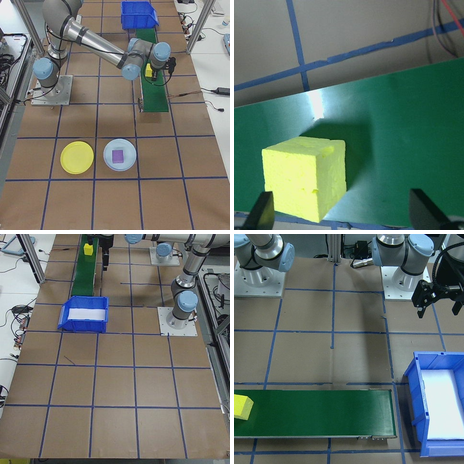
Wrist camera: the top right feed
(1) Teleop here, how wide is the yellow block located at [305, 177] so I can set the jaws?
1: 1.9 centimeters
2: 17.2 centimeters
3: 8.2 centimeters
4: 3.9 centimeters
Solution: 3
(2) What's the depth of the yellow block located at [305, 177] in this frame?
1: 33.6 centimeters
2: 19.8 centimeters
Solution: 2
